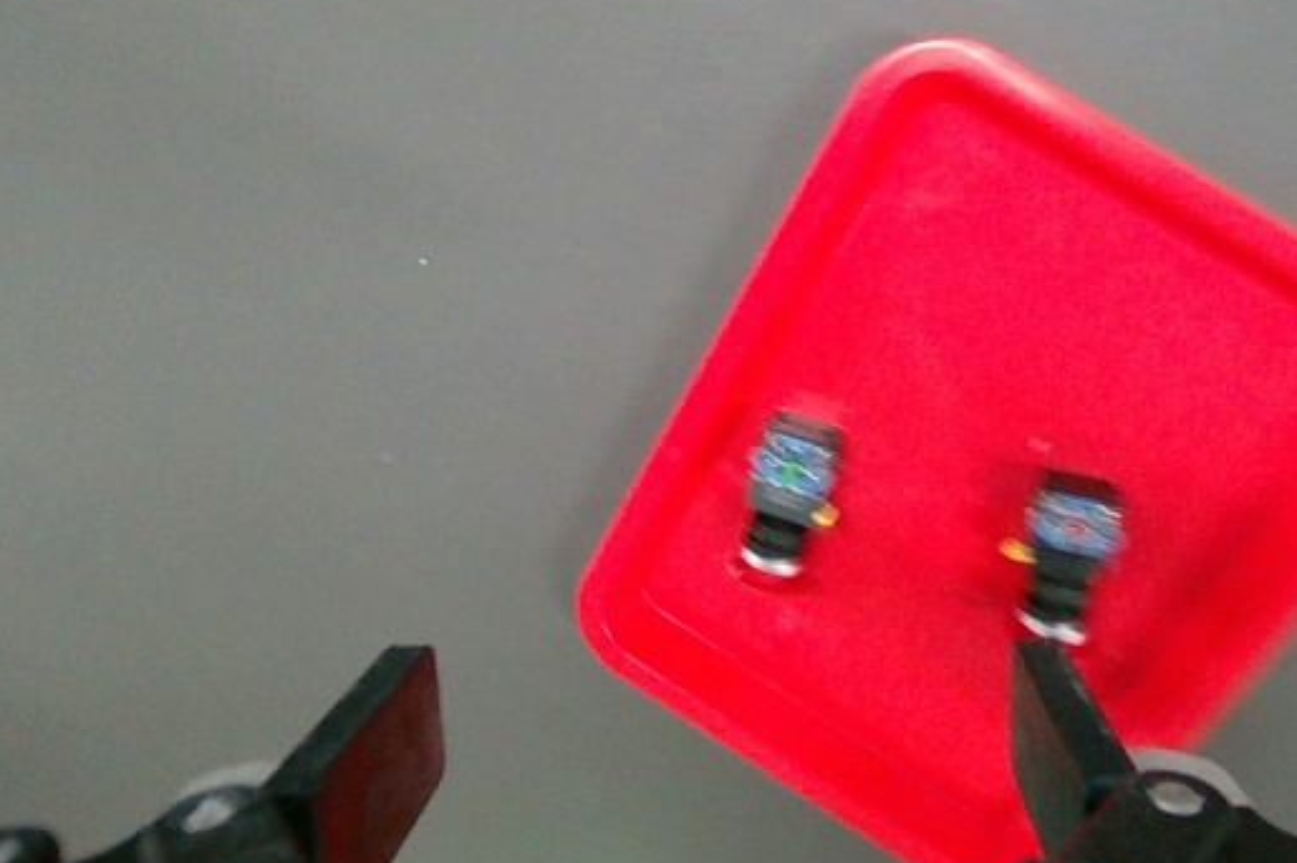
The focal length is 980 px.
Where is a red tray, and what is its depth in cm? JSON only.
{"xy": [997, 286], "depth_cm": 41.4}
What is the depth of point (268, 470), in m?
0.523
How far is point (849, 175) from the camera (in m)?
0.398
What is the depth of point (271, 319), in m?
0.500
